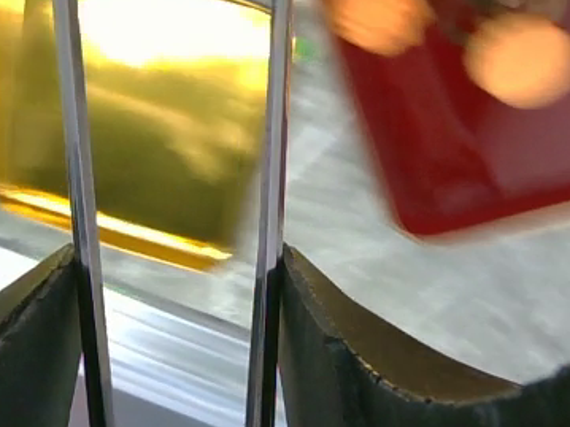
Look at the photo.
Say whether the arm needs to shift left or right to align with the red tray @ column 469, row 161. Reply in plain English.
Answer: The side of the gripper that the red tray is on is the right.
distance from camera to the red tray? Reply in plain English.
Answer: As far as I can tell, the red tray is 0.343 m from the camera.
